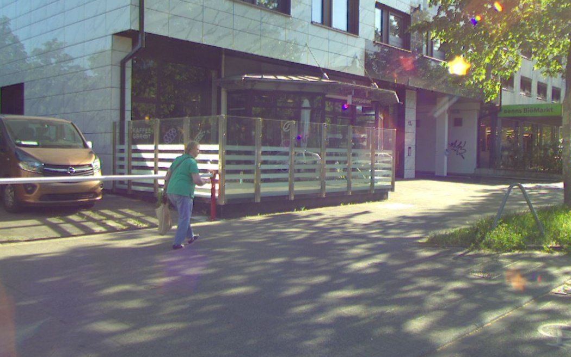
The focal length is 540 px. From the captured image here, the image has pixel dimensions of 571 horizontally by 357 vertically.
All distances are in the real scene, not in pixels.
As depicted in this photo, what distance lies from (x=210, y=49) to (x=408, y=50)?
10475 millimetres

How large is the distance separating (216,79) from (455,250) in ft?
36.9

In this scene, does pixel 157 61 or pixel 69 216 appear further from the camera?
pixel 157 61

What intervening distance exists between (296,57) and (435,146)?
19010mm

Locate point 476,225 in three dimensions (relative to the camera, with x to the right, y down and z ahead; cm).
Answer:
(354, 84, 1042)

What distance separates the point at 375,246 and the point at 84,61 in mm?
10471

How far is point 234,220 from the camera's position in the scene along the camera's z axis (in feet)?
35.4

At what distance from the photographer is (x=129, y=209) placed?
11571 millimetres

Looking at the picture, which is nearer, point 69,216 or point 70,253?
point 70,253

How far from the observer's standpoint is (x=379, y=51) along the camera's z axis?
22.2 metres

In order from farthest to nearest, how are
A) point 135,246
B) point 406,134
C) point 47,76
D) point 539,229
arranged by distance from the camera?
1. point 406,134
2. point 47,76
3. point 539,229
4. point 135,246

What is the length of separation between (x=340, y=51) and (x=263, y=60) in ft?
10.4

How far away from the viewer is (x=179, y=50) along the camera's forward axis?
1625cm

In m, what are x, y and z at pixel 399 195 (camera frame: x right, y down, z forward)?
(3.50, 0.49, 17.01)

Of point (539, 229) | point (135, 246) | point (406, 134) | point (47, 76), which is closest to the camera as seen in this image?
point (135, 246)

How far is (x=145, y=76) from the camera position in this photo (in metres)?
16.4

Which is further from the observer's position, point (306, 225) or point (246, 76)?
point (246, 76)

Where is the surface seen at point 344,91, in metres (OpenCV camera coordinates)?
(2.02, -2.91, 18.84)

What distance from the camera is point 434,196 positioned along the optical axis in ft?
55.9

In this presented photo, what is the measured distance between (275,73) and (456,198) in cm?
662

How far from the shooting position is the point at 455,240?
9.19 m

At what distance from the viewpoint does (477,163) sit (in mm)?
33286

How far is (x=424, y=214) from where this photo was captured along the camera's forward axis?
12.6 m
